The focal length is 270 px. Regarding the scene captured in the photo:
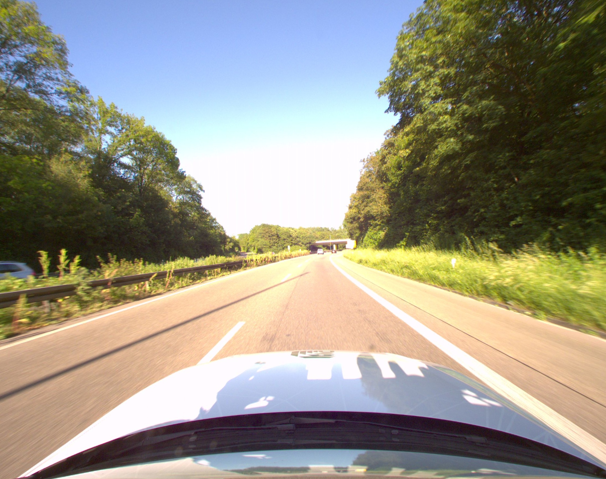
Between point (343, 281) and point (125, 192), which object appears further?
point (125, 192)

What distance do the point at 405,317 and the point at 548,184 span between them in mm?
9420

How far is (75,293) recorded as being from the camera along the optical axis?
707cm

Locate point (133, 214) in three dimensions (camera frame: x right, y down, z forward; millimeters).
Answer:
(-23676, -3400, 38133)

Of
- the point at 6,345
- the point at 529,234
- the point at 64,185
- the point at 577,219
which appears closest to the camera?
the point at 6,345

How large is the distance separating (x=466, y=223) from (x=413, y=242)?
335 inches

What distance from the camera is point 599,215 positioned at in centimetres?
812

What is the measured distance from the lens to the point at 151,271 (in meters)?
11.0

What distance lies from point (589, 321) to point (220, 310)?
25.7 ft

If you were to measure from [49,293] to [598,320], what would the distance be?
11.5m

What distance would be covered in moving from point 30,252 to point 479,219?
1347 inches

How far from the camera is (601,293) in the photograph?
478cm

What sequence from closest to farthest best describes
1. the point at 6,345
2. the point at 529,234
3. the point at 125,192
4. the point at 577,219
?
the point at 6,345, the point at 577,219, the point at 529,234, the point at 125,192

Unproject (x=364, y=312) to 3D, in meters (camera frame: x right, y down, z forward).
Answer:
(1.52, 1.78, 6.48)

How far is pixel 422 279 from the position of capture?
11.9m

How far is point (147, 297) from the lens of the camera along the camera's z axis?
9.21m

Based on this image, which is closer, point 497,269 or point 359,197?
point 497,269

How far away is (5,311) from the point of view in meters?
6.12

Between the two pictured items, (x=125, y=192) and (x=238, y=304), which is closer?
(x=238, y=304)

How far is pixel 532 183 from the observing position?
10.9 metres

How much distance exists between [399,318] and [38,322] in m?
7.89

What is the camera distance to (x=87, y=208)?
83.2ft

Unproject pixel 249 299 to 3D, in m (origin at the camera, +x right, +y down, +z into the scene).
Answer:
(-1.72, 1.92, 8.58)
